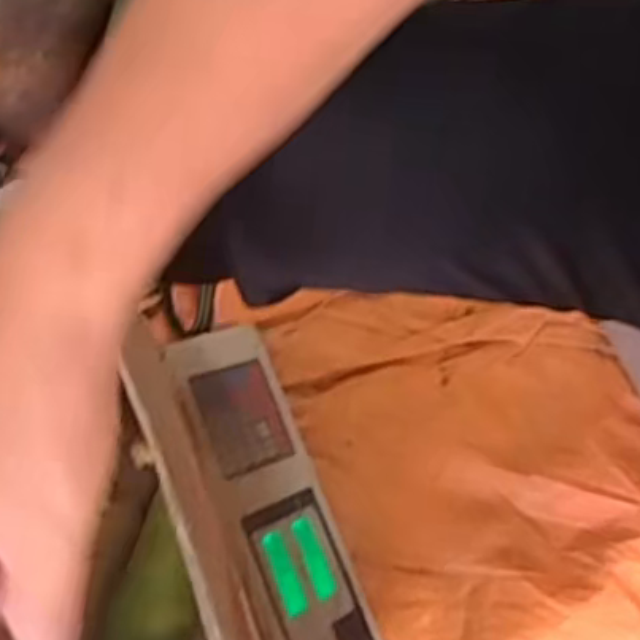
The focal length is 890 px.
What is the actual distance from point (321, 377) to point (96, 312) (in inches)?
19.47

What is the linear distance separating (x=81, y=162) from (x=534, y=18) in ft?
0.707

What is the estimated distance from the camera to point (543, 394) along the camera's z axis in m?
0.709

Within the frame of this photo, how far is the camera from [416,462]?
2.296ft

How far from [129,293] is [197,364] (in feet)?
1.417

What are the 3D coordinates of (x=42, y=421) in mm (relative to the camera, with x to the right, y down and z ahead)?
(-71, 25, 229)

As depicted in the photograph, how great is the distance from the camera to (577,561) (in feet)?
2.264

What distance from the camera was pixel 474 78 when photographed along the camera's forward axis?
13.89 inches

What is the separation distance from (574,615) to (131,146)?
22.19 inches

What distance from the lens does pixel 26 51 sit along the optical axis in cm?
69.1

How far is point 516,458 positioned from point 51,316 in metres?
0.530

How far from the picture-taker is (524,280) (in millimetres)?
385

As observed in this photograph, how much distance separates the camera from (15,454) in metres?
0.230

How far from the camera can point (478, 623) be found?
67.8 centimetres

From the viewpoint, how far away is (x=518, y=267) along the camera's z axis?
376 millimetres

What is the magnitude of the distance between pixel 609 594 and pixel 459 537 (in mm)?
110

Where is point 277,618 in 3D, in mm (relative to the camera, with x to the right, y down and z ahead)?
(-30, 196, 620)

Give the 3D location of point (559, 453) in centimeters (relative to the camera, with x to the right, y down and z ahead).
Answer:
(18.0, 9.8, 69.7)
